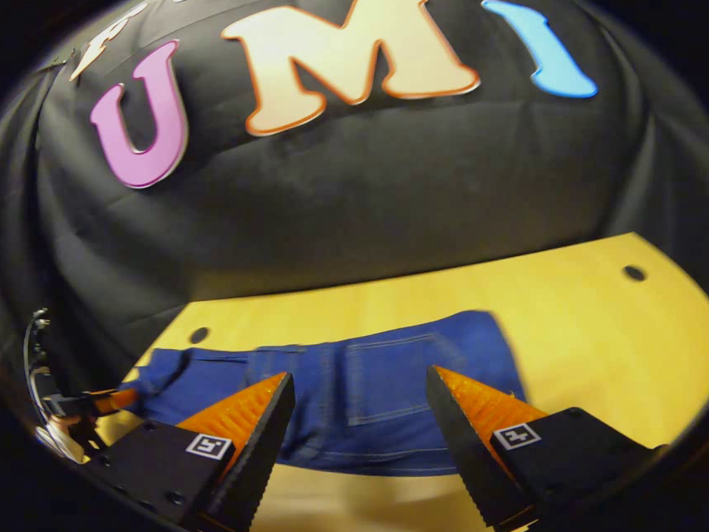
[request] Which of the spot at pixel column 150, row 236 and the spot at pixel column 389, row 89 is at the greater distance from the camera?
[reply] Probably the spot at pixel column 150, row 236.
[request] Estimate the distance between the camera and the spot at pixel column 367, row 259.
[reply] 20.2 in, roughly.
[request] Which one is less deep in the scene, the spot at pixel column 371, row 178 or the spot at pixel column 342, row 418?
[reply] That's the spot at pixel column 342, row 418.
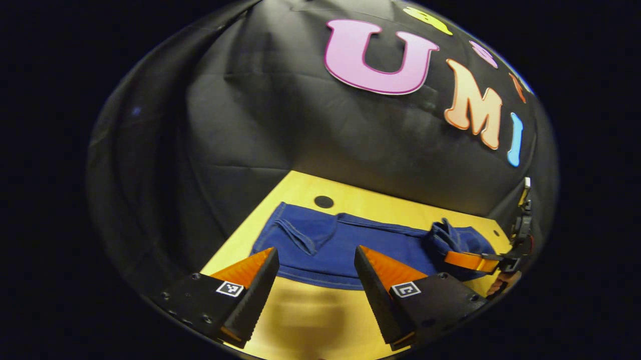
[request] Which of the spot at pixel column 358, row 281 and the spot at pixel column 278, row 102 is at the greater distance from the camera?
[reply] Probably the spot at pixel column 278, row 102.
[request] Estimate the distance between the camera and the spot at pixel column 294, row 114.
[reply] 16.6 in, roughly.
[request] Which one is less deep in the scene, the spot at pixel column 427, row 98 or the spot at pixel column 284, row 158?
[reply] That's the spot at pixel column 427, row 98.
